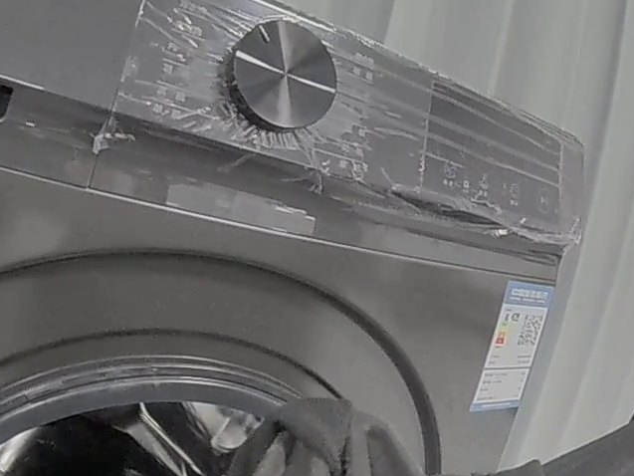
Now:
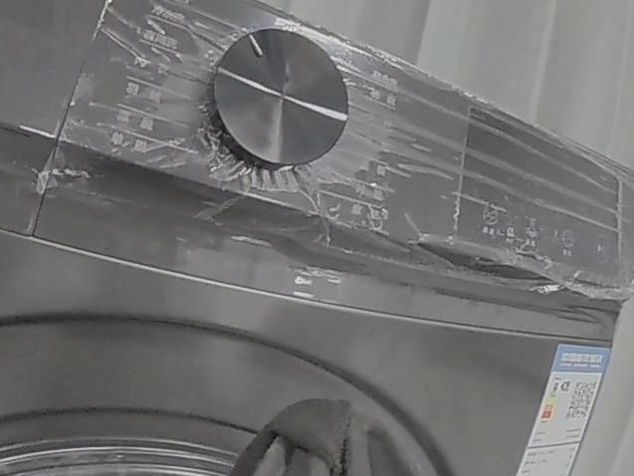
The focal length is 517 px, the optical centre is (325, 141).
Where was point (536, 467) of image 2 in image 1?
[492, 387]
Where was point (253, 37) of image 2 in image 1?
[262, 26]
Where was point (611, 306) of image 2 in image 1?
[554, 249]
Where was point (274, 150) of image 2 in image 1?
[282, 117]
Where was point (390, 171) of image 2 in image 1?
[369, 133]
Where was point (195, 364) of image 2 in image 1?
[214, 292]
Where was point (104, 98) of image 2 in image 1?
[146, 76]
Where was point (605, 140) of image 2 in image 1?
[560, 104]
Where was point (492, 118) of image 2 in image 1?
[452, 90]
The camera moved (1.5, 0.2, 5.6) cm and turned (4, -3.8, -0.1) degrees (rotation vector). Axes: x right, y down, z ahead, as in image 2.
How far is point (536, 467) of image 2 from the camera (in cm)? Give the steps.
Same point in image 1: (492, 387)
Lens distortion: too large to triangulate
Estimated depth ≈ 30.3 cm
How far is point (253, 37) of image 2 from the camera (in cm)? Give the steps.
Same point in image 1: (262, 26)
Lens distortion: small
Without the rotation = (262, 26) rotated by (-4, 3.8, 0.1) degrees = (297, 64)
Shift in x = 297 - 253 = 44 px
Pixels from centre = 297 - 325 = -28 px
Depth = (focal length * move right - pixels from centre * move ahead) / shift = (517 * 1.5 - (-28) * 5.6) / 44 = (775.5 - (-156.8)) / 44 = 932.3 / 44 = 21.2 cm
